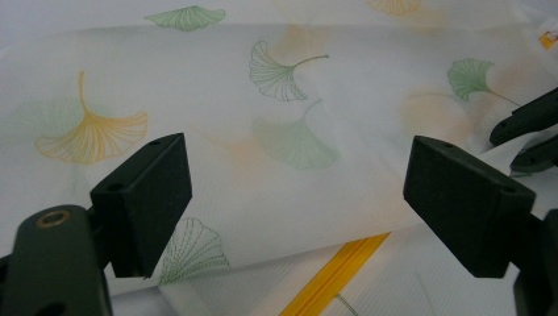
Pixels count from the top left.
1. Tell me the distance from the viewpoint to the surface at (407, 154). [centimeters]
18.0
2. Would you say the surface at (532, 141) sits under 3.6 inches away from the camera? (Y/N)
N
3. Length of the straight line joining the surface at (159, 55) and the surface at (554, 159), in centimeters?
26.4
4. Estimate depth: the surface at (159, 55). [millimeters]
211
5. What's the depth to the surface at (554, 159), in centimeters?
16.5
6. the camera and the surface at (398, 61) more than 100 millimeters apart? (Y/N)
Y
